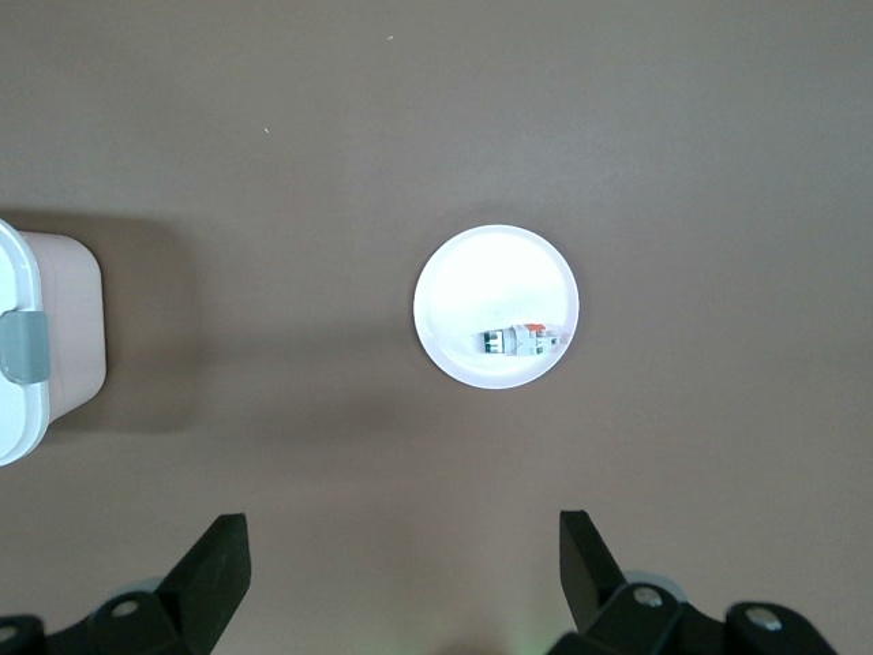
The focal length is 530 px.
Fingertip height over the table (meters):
0.454
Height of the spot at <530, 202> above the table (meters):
0.000
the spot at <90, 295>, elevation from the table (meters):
0.037
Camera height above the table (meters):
0.607
